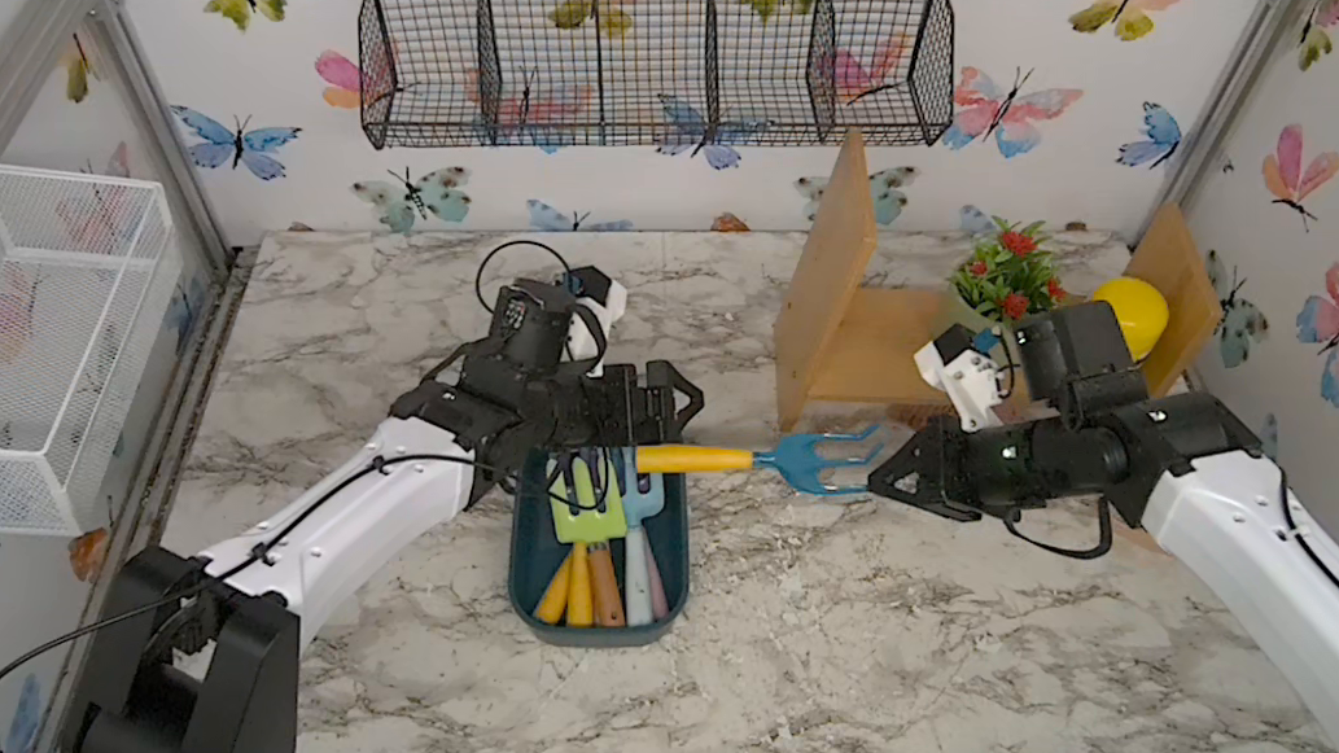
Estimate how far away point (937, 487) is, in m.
0.691
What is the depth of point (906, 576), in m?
0.956
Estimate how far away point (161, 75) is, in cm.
106.9
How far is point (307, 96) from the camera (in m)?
1.096
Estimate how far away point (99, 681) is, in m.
0.466
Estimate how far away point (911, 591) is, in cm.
94.3
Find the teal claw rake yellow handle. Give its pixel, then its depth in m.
(580, 565), 0.919 m
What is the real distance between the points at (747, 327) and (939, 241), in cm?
28.6
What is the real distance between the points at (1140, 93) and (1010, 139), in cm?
14.2
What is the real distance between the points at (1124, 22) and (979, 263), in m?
0.328
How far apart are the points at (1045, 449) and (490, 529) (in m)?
0.545
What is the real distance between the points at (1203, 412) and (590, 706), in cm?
56.0
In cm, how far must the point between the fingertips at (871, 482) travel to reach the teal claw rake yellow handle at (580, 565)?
28.9
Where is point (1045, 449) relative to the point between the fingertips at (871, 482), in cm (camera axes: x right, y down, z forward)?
8.5, -4.2, -13.7
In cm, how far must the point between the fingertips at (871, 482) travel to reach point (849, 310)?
16.9
